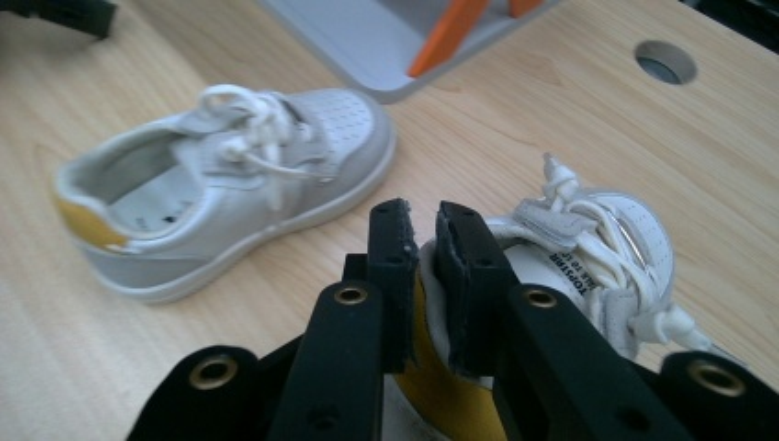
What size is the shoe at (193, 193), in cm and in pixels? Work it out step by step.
Physical size ≈ 14.7 cm
Edges: (84, 251), (371, 100)
Size in pixels = √((371 - 84)² + (251 - 100)²) = 324 px
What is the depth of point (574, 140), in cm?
26.3
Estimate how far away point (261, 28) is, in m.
0.287
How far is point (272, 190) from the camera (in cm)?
17.0
